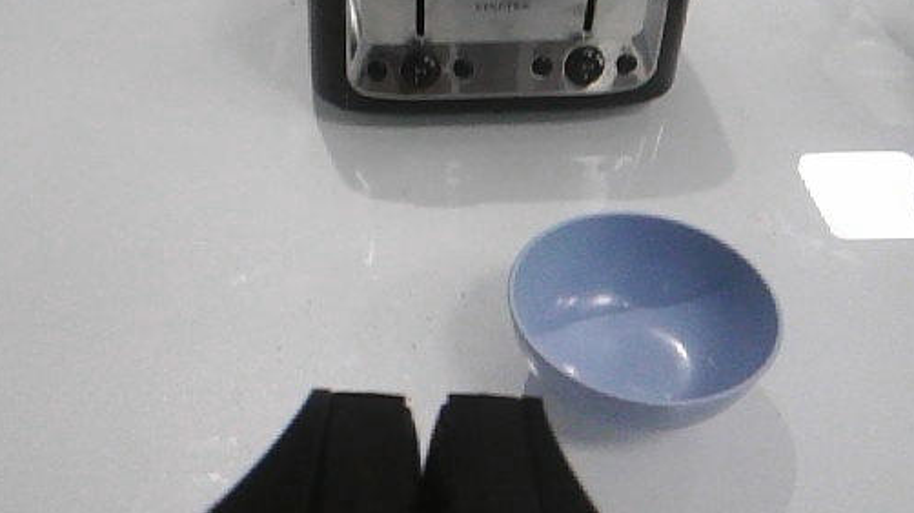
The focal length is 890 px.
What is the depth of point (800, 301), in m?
0.525
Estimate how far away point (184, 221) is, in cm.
57.1
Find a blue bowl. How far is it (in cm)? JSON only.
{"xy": [641, 315], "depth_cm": 50.6}
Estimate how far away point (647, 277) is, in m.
0.506
